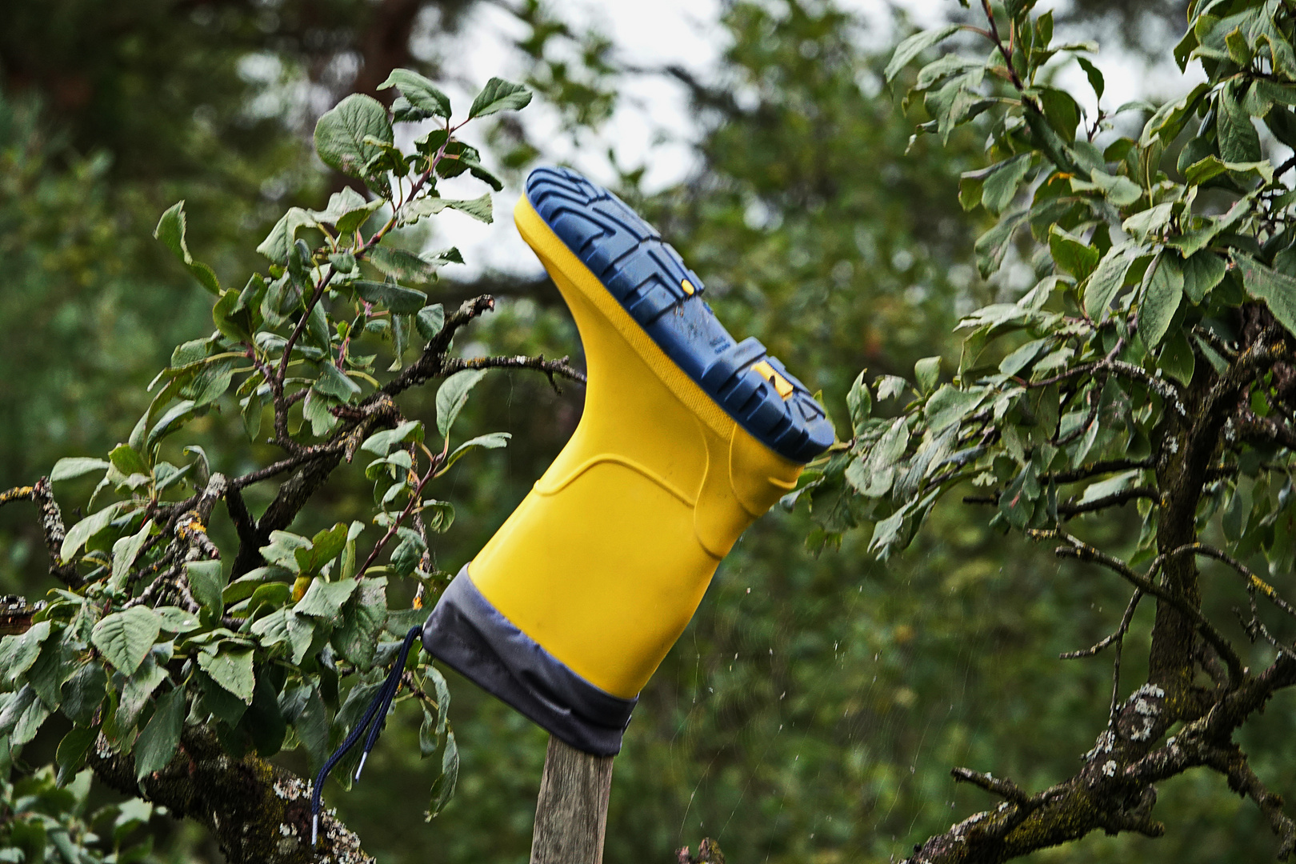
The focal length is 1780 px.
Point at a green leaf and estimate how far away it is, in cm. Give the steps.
Pixel: (161, 734)
Opposite edges: (140, 780), (182, 686)
Span in the image = √((182 - 140)² + (780 - 686)²) = 103 px
Actual span ≈ 4.9 cm
Depth = focal length × actual span / span in the image = 1780 × 4.9 / 103 = 84.7 cm
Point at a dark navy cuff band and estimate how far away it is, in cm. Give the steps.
Pixel: (522, 671)
Opposite edges: (436, 606), (620, 744)
Span in the image = √((620 - 436)² + (744 - 606)²) = 230 px
Actual span ≈ 11.6 cm
Depth = focal length × actual span / span in the image = 1780 × 11.6 / 230 = 89.8 cm
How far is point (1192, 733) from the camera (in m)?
0.929
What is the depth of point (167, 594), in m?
0.946
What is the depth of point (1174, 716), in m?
0.951
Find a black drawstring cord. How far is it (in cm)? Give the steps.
Pixel: (361, 727)
Opposite edges: (311, 843), (420, 626)
Span in the image = √((420 - 311)² + (843 - 626)²) = 243 px
Actual span ≈ 12.5 cm
Depth = focal length × actual span / span in the image = 1780 × 12.5 / 243 = 91.6 cm
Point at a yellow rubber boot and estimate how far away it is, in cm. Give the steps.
Pixel: (621, 479)
Opposite edges: (564, 738), (678, 257)
Span in the image = √((678 - 564)² + (738 - 257)²) = 494 px
Actual span ≈ 24.9 cm
Depth = focal length × actual span / span in the image = 1780 × 24.9 / 494 = 89.7 cm
